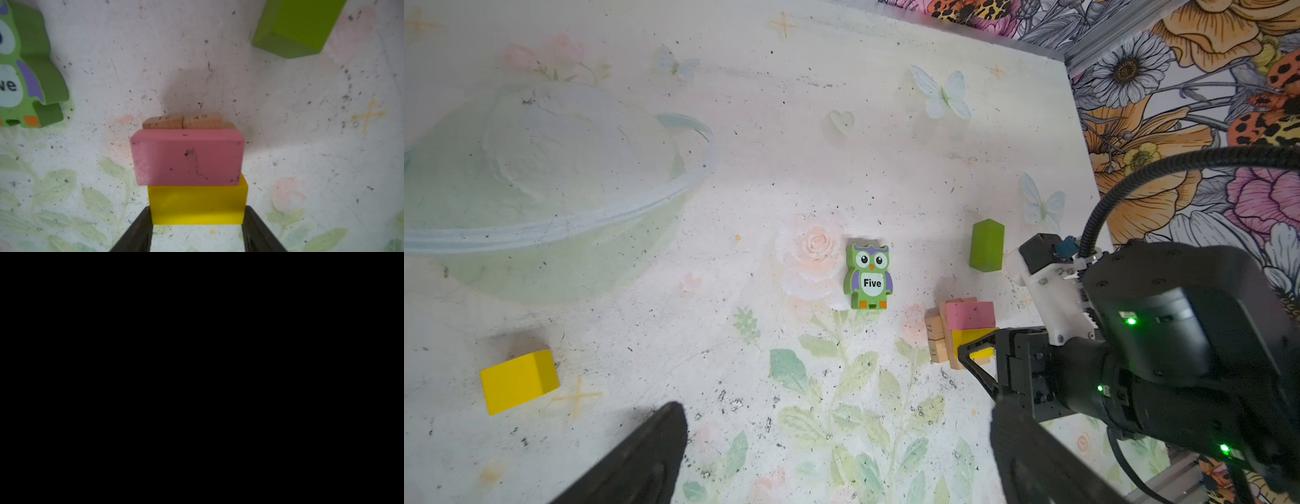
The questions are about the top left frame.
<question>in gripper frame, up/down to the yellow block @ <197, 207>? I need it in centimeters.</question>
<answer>1.0 cm up</answer>
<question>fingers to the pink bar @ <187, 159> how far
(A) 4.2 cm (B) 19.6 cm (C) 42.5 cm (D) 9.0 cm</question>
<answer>A</answer>
